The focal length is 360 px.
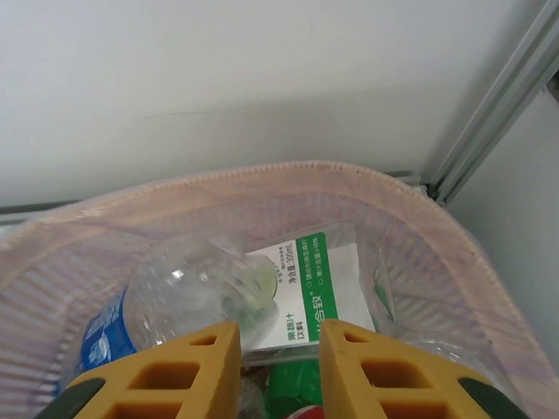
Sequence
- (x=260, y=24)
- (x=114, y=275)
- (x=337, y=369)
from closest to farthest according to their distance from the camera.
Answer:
(x=337, y=369), (x=114, y=275), (x=260, y=24)

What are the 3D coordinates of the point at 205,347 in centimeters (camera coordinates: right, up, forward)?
(-1.5, -2.9, 7.5)

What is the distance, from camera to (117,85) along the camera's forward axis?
0.380 metres

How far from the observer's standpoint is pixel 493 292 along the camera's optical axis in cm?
15.1

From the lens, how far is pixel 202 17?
329 millimetres

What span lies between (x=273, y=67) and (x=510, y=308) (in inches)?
12.91

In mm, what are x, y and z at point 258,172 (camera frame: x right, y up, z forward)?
(-10, 18, 182)

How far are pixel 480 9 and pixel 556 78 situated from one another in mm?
125

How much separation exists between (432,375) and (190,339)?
5.0 centimetres

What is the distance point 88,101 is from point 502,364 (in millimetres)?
430

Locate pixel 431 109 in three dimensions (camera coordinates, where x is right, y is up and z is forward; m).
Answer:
(0.204, 0.134, 0.484)

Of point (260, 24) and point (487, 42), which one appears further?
point (487, 42)

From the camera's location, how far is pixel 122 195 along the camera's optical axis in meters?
0.172

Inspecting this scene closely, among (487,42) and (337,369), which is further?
(487,42)

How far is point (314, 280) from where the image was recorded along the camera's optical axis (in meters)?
0.181

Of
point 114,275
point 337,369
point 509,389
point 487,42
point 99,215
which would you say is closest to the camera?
point 337,369

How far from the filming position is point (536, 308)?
1.544ft

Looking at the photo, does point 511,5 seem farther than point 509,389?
Yes

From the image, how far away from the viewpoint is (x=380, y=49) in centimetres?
38.9

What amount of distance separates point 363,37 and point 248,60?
12.2cm

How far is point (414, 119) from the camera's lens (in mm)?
496

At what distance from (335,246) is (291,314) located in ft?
0.136

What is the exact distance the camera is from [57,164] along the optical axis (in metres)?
0.473
